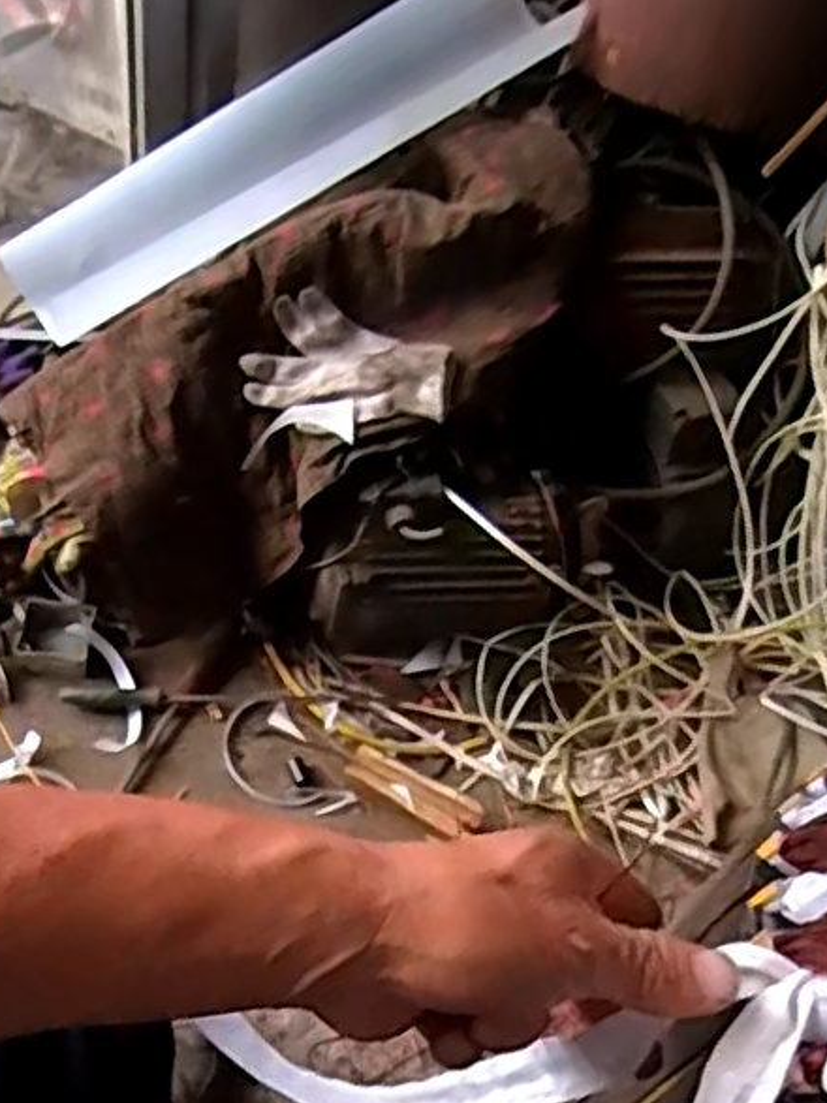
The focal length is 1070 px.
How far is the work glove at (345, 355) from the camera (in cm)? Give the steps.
Endpoints: (238, 363), (449, 362)
True span ~ 20.0 cm
Span in the image = sqrt((449 - 238)**2 + (363 - 362)**2) = 211 px
Depth = focal length * true span / span in the image = 1070 * 20.0 / 211 = 101.4 cm
